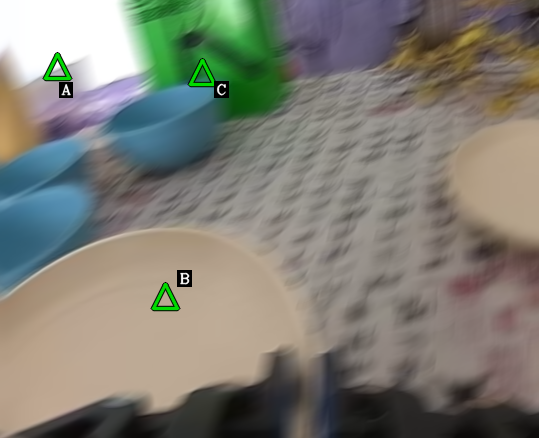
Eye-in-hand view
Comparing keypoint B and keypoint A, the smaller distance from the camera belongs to keypoint B.
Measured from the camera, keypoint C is 686 mm away.
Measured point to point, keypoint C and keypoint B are 533 mm apart.
